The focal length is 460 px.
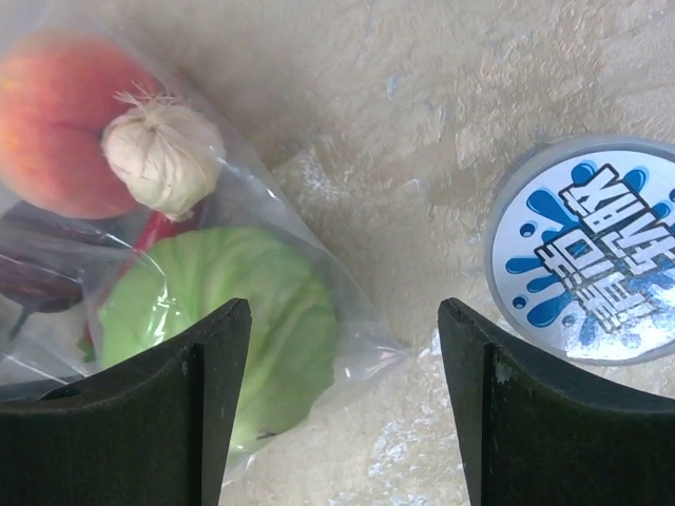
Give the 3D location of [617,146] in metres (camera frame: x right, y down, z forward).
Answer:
(0.071, -0.027, 0.113)

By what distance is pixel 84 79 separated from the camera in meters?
0.18

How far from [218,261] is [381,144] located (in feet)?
0.28

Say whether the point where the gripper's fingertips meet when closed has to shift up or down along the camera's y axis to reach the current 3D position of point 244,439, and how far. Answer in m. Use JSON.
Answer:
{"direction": "down", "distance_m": 0.058}

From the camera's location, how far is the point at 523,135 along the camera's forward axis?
0.18 metres

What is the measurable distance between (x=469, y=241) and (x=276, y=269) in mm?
85

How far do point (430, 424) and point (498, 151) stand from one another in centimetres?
13.7

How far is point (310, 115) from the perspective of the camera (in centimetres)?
21.0

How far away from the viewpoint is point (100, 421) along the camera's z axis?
6.1cm

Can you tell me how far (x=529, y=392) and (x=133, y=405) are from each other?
64 mm

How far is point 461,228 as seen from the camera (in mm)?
200

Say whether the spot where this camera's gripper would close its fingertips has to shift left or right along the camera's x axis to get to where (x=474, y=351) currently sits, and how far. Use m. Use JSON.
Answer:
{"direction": "right", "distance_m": 0.031}

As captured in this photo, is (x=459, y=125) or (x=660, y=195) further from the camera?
(x=459, y=125)

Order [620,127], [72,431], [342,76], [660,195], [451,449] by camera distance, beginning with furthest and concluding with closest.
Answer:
1. [451,449]
2. [342,76]
3. [620,127]
4. [660,195]
5. [72,431]

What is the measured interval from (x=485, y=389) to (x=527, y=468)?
0.080 feet

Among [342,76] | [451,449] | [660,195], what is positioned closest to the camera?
[660,195]

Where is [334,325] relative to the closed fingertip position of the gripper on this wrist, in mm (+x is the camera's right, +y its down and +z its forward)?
(-3, 14, 53)

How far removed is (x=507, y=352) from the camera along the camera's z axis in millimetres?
95

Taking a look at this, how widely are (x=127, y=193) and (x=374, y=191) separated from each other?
0.11 metres

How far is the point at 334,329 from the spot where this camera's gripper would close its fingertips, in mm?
55

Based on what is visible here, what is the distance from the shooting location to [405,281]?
21.4 centimetres

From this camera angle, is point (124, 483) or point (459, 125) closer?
point (124, 483)

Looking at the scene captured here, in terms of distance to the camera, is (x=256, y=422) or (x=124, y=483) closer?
(x=124, y=483)

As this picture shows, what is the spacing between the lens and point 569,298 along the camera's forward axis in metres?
0.12

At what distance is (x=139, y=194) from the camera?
0.636 feet

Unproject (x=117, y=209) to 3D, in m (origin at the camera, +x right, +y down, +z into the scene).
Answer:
(-0.102, -0.020, 0.213)

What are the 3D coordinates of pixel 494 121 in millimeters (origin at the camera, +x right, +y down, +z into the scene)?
(64, -54, 185)
